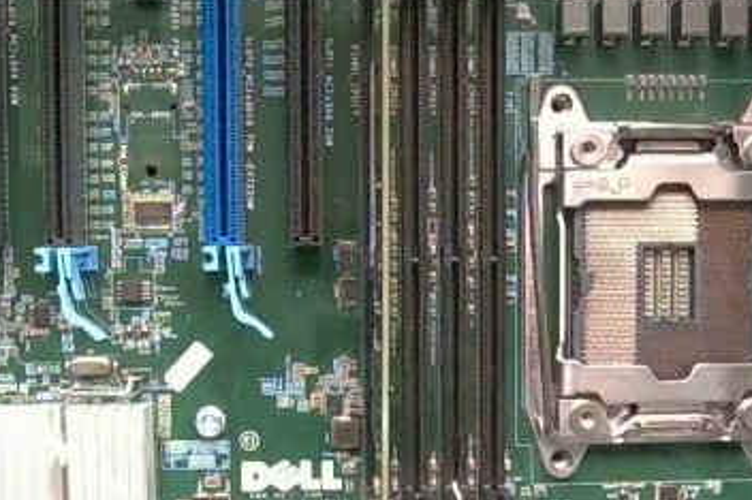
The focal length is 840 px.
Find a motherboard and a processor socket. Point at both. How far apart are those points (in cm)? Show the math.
Motherboard: pixel (218, 411), depth ≈ 22.2 cm
Processor socket: pixel (667, 283), depth ≈ 22.4 cm
Gap across the image ≈ 12.4 cm
Depth gap = 22.4 - 22.2 = 0.2 cm
Total distance = √(gap across the image² + depth gap²) = √(12.4² + 0.2²) = 12.4 cm
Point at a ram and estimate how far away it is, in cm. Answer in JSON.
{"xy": [387, 219], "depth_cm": 21.8}
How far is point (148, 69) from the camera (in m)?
0.219
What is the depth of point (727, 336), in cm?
22.4
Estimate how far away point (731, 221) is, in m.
0.223
